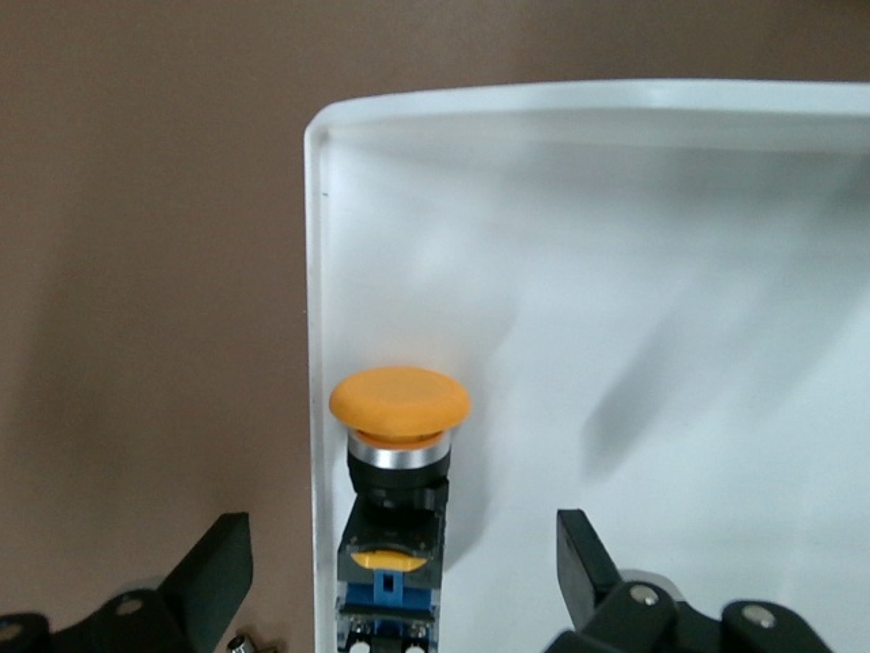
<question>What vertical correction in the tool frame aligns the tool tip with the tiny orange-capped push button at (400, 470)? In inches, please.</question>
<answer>0.9 inches up</answer>
